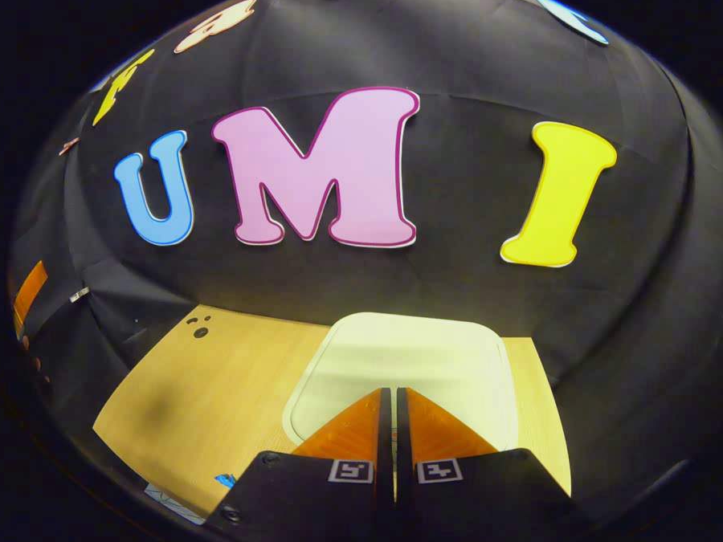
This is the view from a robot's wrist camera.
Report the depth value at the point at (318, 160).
~14.1 in
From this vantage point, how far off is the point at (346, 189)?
~15.0 in
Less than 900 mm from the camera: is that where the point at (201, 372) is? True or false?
true
